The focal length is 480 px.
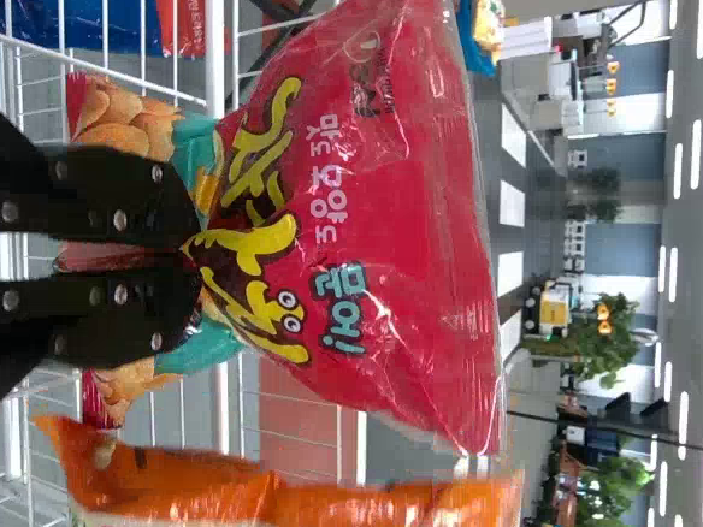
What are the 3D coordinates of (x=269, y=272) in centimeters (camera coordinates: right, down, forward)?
(-2.0, 0.2, 11.8)

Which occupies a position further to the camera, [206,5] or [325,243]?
[206,5]

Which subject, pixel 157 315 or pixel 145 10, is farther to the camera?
pixel 145 10

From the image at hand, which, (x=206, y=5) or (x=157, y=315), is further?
(x=206, y=5)

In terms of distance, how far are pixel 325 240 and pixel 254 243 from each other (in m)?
0.019

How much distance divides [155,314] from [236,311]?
0.080 feet

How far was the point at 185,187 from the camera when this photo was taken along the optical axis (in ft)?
0.467

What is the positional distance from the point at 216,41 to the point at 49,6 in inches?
3.78

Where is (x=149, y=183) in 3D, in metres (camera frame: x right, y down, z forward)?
(-0.056, -0.022, 0.131)

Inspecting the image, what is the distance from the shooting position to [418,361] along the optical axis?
0.122 meters

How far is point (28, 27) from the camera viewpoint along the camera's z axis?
283 millimetres

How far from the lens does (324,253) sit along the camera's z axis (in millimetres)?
112

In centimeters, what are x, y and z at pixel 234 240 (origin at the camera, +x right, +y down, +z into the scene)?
(-3.0, -0.6, 12.2)

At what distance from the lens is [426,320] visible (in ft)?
0.395

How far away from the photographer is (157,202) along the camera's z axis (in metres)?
0.134

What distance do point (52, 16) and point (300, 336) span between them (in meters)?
0.286

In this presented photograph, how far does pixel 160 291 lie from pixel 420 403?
79 millimetres

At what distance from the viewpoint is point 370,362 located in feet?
0.404

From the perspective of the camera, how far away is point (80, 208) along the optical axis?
0.113 meters

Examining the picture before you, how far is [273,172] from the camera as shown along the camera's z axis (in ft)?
0.401

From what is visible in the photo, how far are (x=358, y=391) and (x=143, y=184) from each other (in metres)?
0.081
